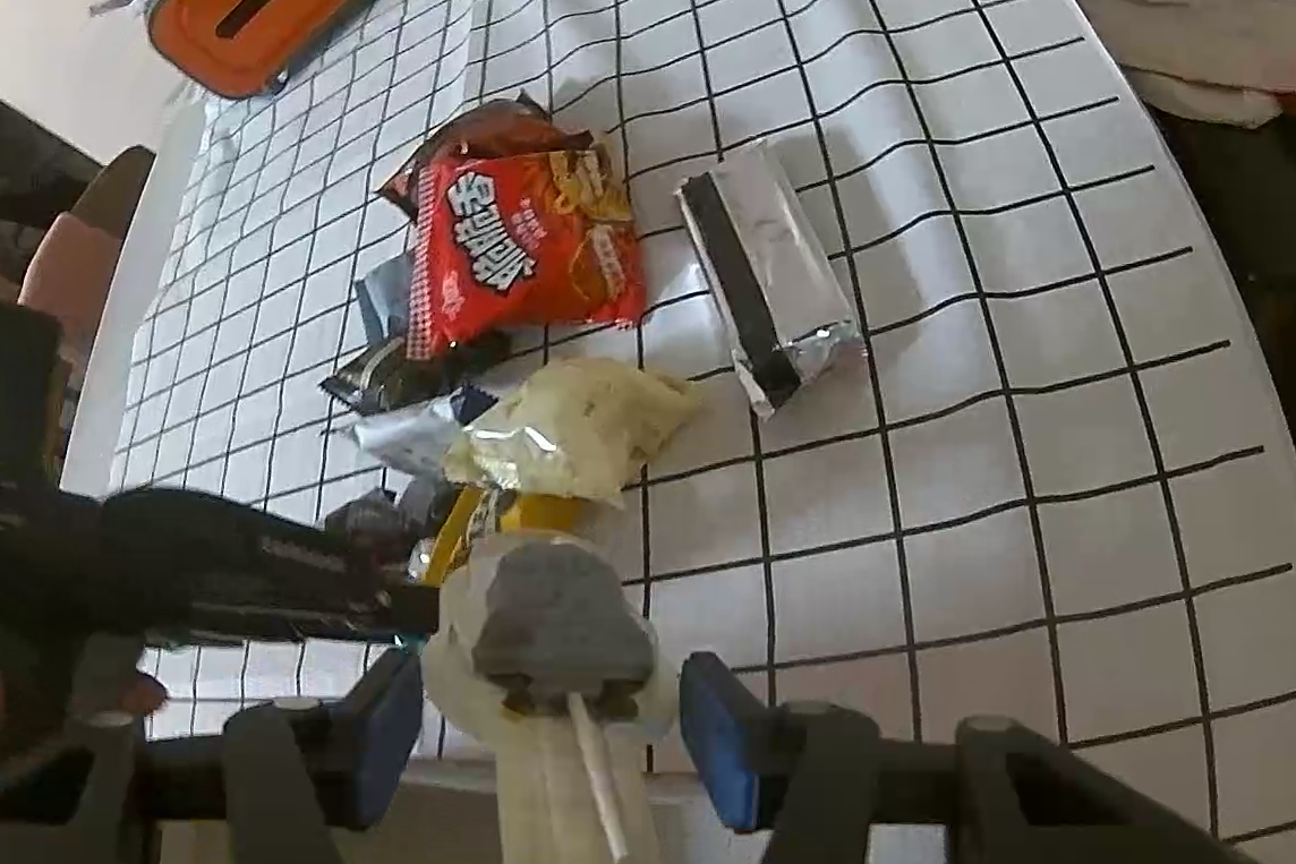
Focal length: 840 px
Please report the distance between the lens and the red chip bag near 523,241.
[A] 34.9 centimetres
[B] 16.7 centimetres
[A]
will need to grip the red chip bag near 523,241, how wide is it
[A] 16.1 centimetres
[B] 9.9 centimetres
[B]
